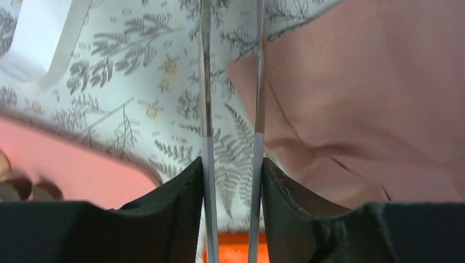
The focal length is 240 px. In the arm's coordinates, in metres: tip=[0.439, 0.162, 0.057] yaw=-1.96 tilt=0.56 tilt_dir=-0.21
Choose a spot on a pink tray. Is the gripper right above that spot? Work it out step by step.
Pink tray: pixel (94, 178)
Spot straight below the gripper: (241, 136)
Gap right in the picture ≈ -0.140 m
Gap up in the picture ≈ -0.046 m
Picture right, in the arm's axes = (cos(yaw), sin(yaw)) = (cos(-1.96), sin(-1.96)) = (-0.379, -0.925)
Picture up, in the arm's axes = (-sin(yaw), cos(yaw)) = (0.925, -0.379)
Move = gap right * picture right + gap up * picture up = -0.140 * (-0.379, -0.925) + (-0.046) * (0.925, -0.379) = (0.011, 0.147) m
Goal = tip + move = (0.439, 0.162) + (0.011, 0.147) = (0.450, 0.309) m
Distance to move = sqrt(0.011^2 + 0.147^2) = 0.147 m
Lined up (within 0.02 m)? 0.147 >= 0.02, so no
